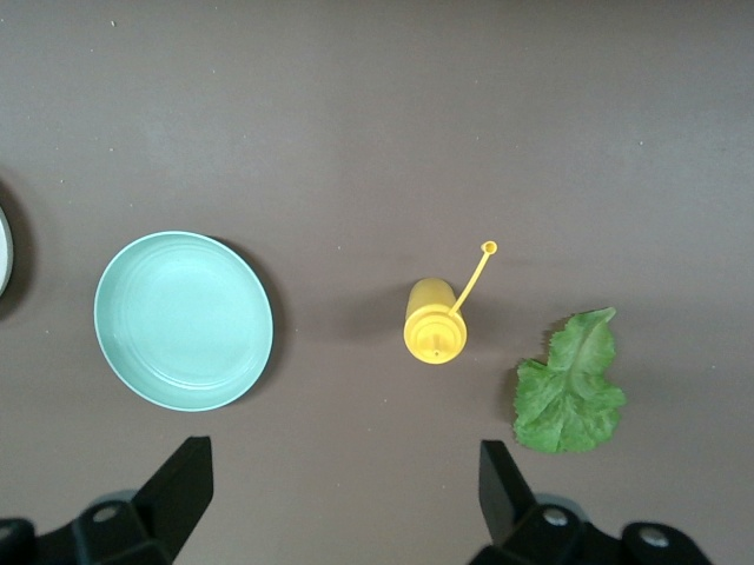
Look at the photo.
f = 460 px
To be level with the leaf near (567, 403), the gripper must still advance three hundred six millimetres.
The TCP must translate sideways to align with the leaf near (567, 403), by two hundred thirteen millimetres to the right.
